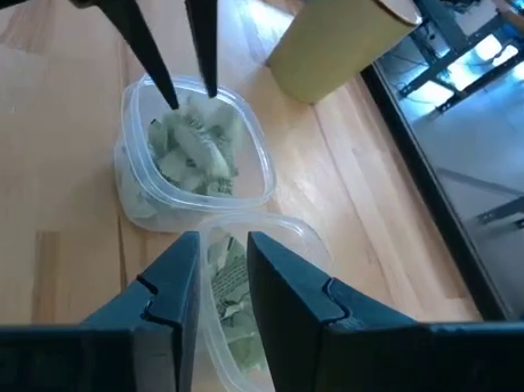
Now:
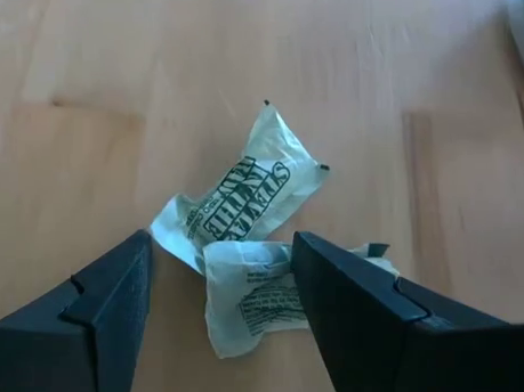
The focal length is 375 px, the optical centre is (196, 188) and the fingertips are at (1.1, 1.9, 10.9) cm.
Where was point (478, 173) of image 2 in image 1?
[85, 270]
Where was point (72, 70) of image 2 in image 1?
out of view
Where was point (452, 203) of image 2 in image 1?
[64, 289]
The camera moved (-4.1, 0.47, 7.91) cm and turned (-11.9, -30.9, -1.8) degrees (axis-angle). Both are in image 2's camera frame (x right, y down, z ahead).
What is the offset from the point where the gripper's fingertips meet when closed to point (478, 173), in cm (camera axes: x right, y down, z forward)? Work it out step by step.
Same point in image 1: (85, 270)
Lens distortion: small
Without the rotation = (85, 270) rotated by (11.9, 30.9, 1.8) degrees = (292, 188)
Disparity in x = 292 - 478 = -186 px
Pixels from centre = 292 - 196 = 96 px
Depth = (focal length * move right - pixels from centre * move ahead) / disparity = (375 * (-4.1) - 96 * 7.91) / (-186) = (-1537.5 - 759.36) / (-186) = -2296.86 / (-186) = 12.3 cm
Right of the camera ≈ 9.4 cm
Down from the camera ≈ -0.5 cm
From the fingertips = (right, down, depth) - fingertips = (9.4, -0.5, 12.3) - (1.1, 1.9, 10.9) = (8.3, -2.4, 1.4) cm
Between the fingers? no
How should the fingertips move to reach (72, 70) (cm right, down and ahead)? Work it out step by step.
Same point in image 1: out of view, so can't triangulate
Estimated depth ≈ 12.4 cm
Right of the camera = (x - centre x) * depth / focal length = (72 - 196) * 12.4 / 375 = -4.1 cm
Down from the camera = (y - centre y) * depth / focal length = (70 - 188) * 12.4 / 375 = -3.9 cm
From the fingertips = (right, down, depth) - fingertips = (-4.1, -3.9, 12.4) - (1.1, 1.9, 10.9) = (-5.2, -5.8, 1.5) cm
Between the fingers? no
